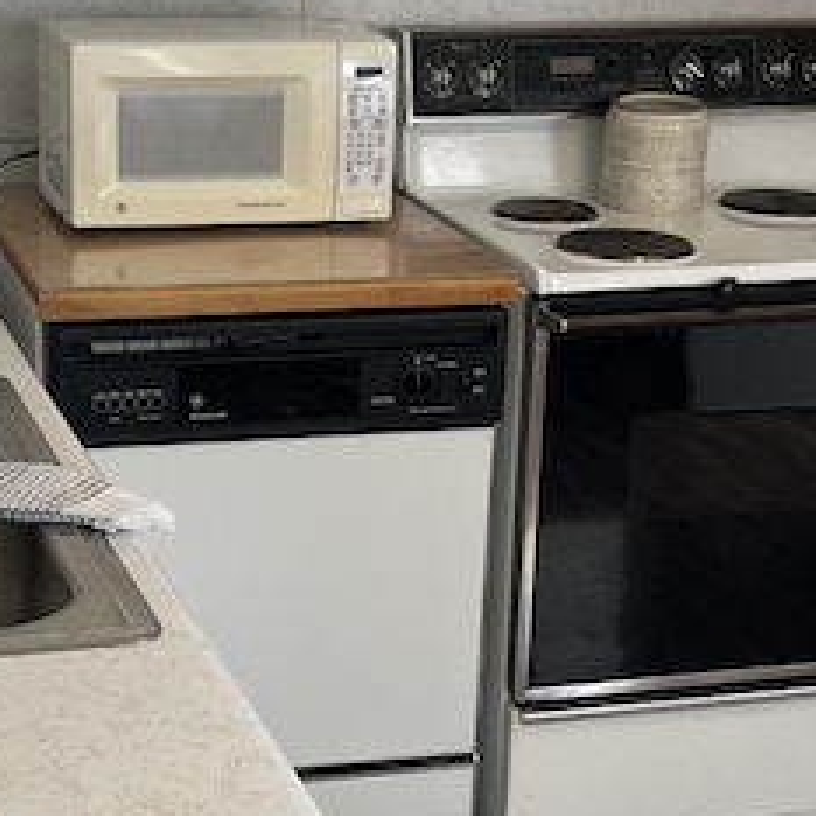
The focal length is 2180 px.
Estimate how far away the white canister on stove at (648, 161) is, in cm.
321.3
